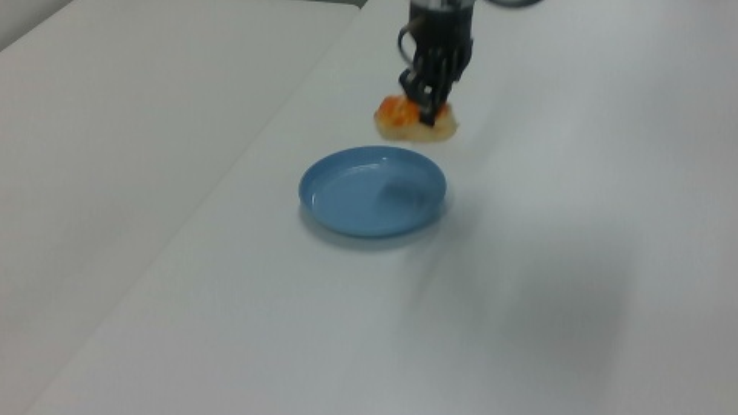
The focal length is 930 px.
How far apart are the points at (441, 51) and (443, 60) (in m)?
0.013
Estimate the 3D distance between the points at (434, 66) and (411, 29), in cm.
5.2
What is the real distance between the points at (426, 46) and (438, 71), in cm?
4.3
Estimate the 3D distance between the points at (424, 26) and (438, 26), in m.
0.017
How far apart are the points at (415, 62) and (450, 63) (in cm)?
5.8
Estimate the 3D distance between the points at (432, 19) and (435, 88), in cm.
10.1
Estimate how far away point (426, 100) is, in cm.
113.0
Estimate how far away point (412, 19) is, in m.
1.080
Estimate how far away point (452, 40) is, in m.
1.075
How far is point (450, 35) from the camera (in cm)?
107.0
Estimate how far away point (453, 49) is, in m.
1.122
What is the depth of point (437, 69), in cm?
111.6
